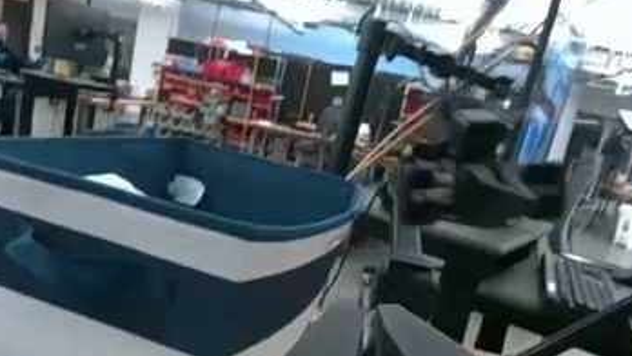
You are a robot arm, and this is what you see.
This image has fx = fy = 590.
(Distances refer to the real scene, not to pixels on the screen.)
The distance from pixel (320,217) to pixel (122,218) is fourteen inches.
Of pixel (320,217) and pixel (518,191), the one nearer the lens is pixel (518,191).
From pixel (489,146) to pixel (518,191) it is two inches.
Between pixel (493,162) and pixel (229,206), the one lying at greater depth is pixel (229,206).
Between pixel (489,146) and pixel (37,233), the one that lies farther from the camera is pixel (489,146).
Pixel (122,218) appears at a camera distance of sixteen inches.
